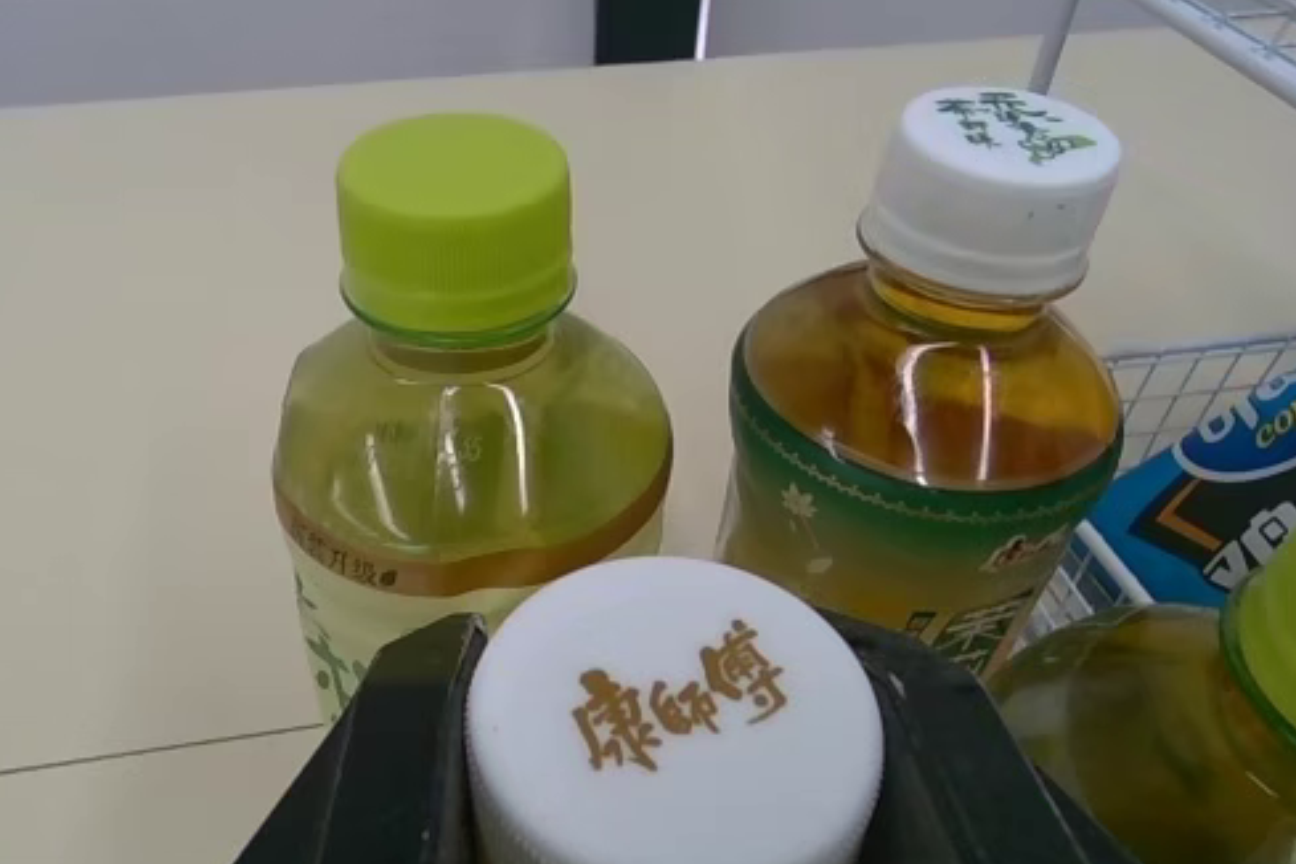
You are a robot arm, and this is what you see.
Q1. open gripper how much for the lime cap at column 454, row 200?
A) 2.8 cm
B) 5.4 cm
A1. A)

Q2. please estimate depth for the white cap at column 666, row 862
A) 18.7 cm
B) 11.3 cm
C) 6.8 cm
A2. C)

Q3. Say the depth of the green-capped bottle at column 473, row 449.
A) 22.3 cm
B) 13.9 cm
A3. B)

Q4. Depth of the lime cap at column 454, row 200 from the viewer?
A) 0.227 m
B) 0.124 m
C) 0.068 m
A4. B)

